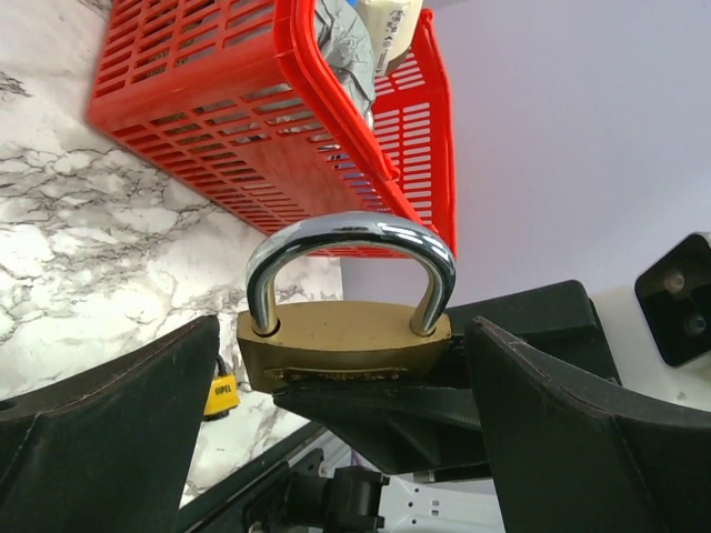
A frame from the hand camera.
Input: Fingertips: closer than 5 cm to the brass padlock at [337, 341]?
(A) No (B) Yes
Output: (B)
